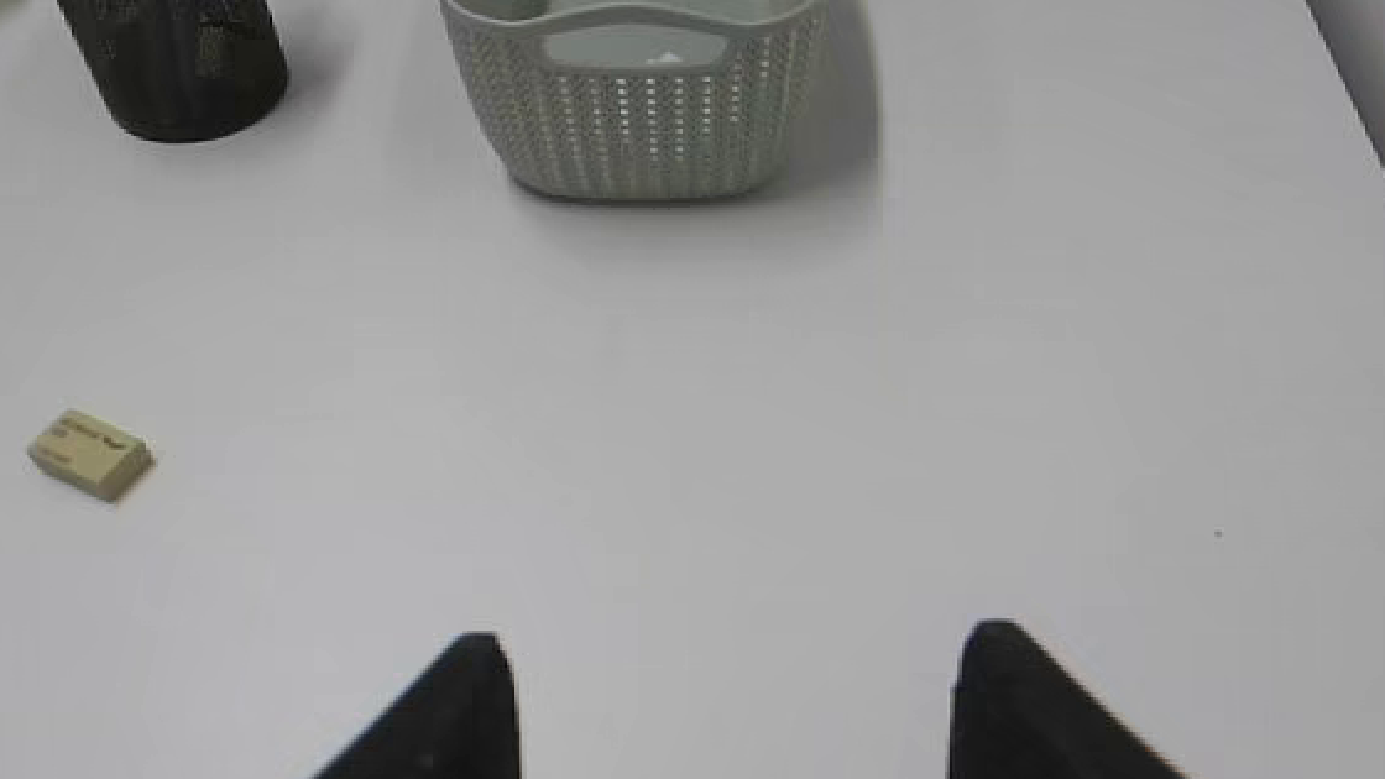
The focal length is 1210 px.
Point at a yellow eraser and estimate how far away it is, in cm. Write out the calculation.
Position in the image: (82, 451)
Endpoints: (42, 433), (138, 477)
Span in the image = √((138 − 42)² + (477 − 433)²) = 106 px
Physical span ≈ 3.5 cm
Distance = focal length × physical span ÷ span in the image = 1210 × 3.5 ÷ 106 = 40.0 cm
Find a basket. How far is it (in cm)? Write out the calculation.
Position in the image: (636, 55)
Endpoints: (458, 60), (814, 60)
Span in the image = 814 − 458 = 356 px
Physical span ≈ 12.9 cm
Distance = focal length × physical span ÷ span in the image = 1210 × 12.9 ÷ 356 = 43.8 cm
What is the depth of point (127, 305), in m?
0.451
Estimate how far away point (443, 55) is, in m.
0.548
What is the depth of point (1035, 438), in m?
0.416
